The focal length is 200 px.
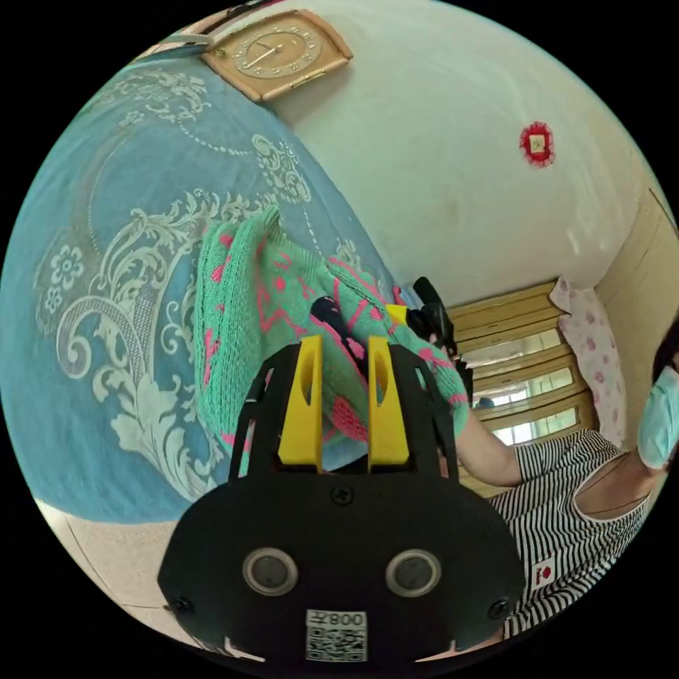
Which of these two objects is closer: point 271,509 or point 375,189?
point 271,509

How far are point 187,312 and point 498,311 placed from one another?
2.300 meters

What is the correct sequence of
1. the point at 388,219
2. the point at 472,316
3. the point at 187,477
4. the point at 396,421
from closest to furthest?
the point at 396,421 < the point at 187,477 < the point at 388,219 < the point at 472,316

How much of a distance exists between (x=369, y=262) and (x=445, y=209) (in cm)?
58.8

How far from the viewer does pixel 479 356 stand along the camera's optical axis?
166.7cm

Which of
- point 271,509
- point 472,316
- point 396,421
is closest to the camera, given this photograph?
point 271,509

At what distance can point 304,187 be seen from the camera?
0.492 metres

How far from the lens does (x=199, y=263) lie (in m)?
0.174

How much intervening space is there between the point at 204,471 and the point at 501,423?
2158 mm

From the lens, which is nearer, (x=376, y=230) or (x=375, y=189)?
(x=375, y=189)

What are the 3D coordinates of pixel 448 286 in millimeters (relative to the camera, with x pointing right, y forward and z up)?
(963, 1593, 528)

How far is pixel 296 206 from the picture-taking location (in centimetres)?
42.7

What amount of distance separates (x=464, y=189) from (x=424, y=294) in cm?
69.9

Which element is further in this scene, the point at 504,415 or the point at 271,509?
the point at 504,415

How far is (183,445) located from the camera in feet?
0.442

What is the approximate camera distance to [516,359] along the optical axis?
4.749ft

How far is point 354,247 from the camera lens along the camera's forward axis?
0.774 meters

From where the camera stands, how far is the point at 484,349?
5.404 feet

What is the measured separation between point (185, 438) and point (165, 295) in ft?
0.468

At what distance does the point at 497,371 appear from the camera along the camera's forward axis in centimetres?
153.7

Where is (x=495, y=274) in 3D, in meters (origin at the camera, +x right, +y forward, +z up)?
(1.383, 1.394, 0.626)

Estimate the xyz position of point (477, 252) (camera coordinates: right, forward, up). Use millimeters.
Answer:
(1015, 1173, 687)

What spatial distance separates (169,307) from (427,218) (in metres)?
1.262
